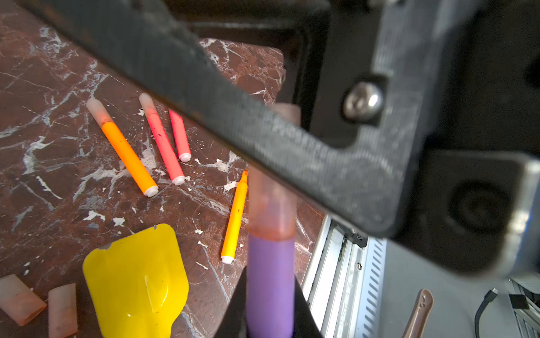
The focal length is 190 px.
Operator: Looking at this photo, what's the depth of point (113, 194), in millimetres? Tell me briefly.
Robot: About 211 mm from the camera.
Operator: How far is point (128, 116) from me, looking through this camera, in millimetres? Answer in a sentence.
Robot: It's about 256 mm away.
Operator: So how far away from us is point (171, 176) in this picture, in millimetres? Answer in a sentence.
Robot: That's 237 mm.
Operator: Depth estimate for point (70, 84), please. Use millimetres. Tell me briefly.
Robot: Roughly 242 mm.
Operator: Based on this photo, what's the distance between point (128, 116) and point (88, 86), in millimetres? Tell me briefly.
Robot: Approximately 61 mm.
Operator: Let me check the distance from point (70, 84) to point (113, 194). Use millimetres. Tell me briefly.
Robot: Just about 154 mm.
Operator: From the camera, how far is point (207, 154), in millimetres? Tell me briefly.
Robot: Looks like 282 mm.
